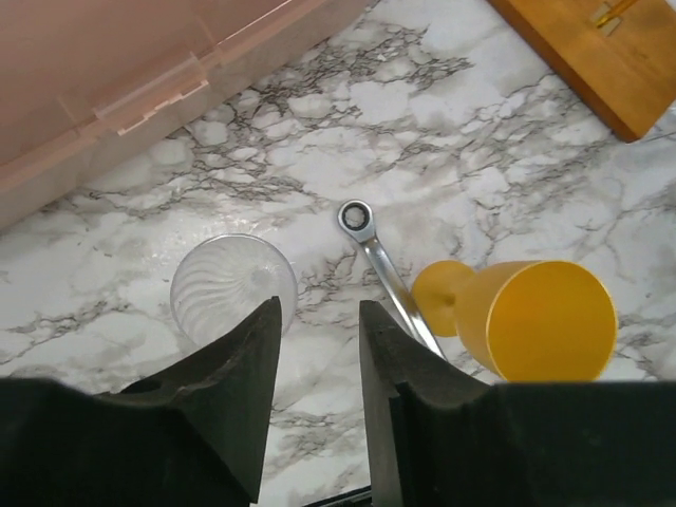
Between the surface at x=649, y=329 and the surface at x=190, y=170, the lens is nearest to the surface at x=190, y=170.
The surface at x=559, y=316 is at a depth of twenty-eight centimetres.
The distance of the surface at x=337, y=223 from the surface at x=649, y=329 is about thirty-five centimetres.
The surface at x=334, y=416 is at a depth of thirty-nine centimetres.
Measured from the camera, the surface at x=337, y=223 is thirty-nine centimetres away.
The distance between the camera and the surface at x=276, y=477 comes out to thirty-nine centimetres.
